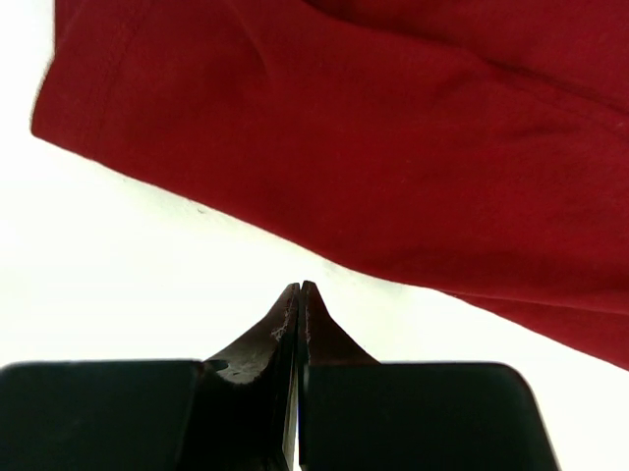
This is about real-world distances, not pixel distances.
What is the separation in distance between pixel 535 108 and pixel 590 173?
0.103ft

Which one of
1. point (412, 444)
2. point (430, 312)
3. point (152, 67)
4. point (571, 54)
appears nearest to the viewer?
point (412, 444)

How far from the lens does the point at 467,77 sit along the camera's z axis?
0.429ft

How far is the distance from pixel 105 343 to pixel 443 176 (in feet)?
0.72

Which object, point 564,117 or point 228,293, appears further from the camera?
point 228,293

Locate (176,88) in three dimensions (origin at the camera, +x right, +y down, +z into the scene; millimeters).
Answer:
(-56, -59, 153)

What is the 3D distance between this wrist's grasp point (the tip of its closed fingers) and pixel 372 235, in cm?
4.2

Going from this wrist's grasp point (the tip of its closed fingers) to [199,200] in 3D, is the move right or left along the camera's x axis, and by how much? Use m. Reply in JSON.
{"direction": "left", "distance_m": 0.048}

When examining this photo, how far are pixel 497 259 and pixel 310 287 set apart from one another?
8.2cm

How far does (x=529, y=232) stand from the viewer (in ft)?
0.50

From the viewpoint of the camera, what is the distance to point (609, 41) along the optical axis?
0.393 ft

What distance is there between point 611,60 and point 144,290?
22.5 centimetres

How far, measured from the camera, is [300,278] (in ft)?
0.62

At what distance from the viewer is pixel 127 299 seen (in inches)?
8.58

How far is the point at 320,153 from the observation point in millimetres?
157

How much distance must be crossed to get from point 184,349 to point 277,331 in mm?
158

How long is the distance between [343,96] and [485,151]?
55mm

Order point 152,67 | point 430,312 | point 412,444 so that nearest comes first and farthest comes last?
point 412,444
point 152,67
point 430,312

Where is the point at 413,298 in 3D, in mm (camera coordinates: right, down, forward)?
(46, 29, 183)

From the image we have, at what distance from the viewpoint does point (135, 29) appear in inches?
5.73

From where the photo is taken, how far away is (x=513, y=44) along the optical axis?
125mm

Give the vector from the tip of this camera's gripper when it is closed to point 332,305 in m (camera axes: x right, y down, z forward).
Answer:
(0.013, 0.014, 0.045)

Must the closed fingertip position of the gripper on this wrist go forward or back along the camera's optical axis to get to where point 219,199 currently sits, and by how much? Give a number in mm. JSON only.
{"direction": "forward", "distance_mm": 26}

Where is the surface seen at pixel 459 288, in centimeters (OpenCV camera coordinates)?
(6.2, 2.2, 16.9)

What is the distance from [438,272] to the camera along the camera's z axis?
0.17 metres

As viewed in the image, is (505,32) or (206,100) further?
(206,100)

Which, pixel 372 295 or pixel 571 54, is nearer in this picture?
pixel 571 54
